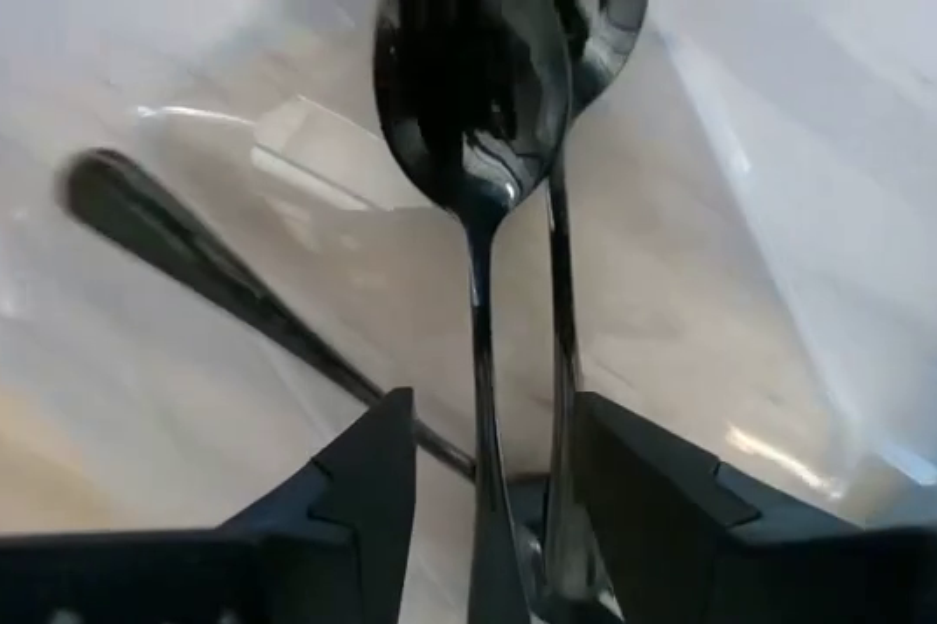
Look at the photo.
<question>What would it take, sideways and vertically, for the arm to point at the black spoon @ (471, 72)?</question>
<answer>Left by 8 mm, up by 61 mm</answer>
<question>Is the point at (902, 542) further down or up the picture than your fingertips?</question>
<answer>Down</answer>
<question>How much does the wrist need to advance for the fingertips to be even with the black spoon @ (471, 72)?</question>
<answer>About 15 mm</answer>
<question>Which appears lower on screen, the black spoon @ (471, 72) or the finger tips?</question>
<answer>The finger tips</answer>
